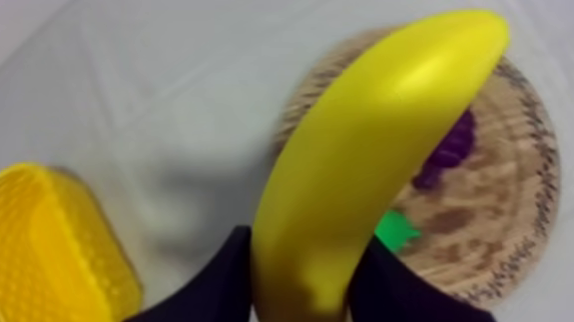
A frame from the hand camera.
From the look of it, the spot at pixel (233, 147) is 429 millimetres from the camera.
Relative to the camera, the spot at pixel (177, 74) sits at a depth of 441 millimetres.
Between the spot at pixel (62, 60) and the spot at pixel (564, 288), the one more in the foreground is the spot at pixel (564, 288).
The direct distance between the spot at pixel (62, 60) and the spot at pixel (225, 196) works out to 304 millimetres.
From the viewpoint of this photo, the spot at pixel (225, 196) is 425 millimetres away.
